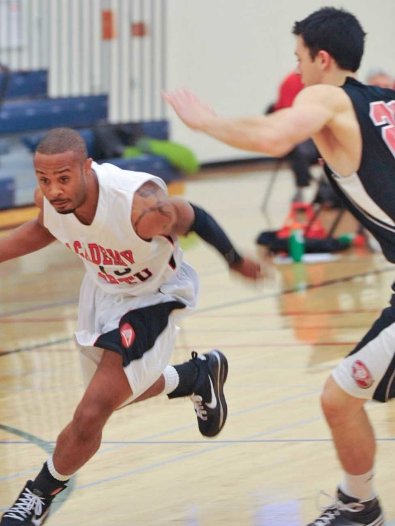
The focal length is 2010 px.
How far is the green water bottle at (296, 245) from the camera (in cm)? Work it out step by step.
Opposite edges: (296, 223), (296, 262)
Real span ≈ 35.4 cm
Span in pixels = 262 - 223 = 39 px
Depth = focal length · real span / span in pixels = 2010 · 35.4 / 39 = 1824.5 cm
